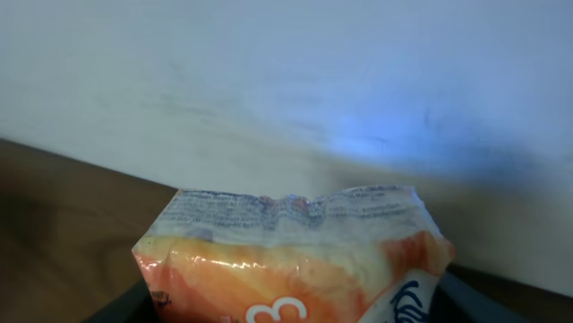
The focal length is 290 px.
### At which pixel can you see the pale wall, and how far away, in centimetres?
(269, 72), 17.0 cm

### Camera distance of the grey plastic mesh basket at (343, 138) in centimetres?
I can't tell, because I don't see any grey plastic mesh basket.

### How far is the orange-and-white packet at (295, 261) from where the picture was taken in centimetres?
About 6.1 cm.

